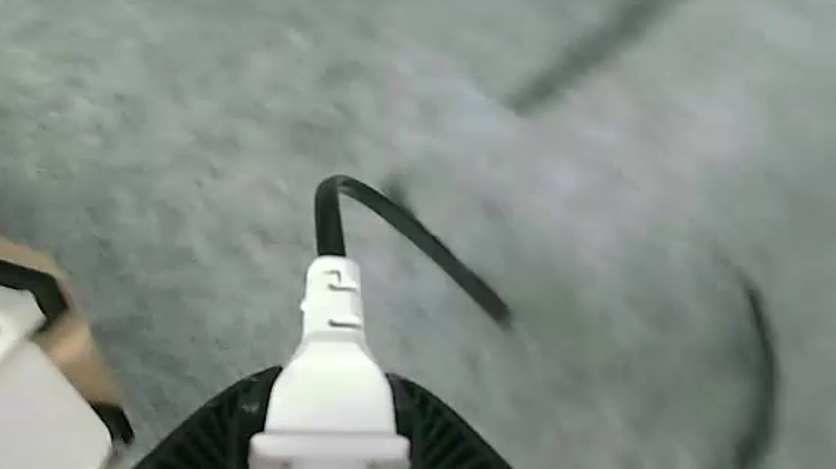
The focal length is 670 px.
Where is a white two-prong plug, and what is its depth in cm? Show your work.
Location: (328, 434)
Endpoints: (266, 419), (394, 419)
Size in the image = 394 - 266 = 128 px
Real size ≈ 2.1 cm
Distance = focal length * real size / size in the image = 670 * 2.1 / 128 = 11.0 cm
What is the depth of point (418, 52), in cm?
17.3
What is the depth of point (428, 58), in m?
0.174
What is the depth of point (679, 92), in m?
0.173
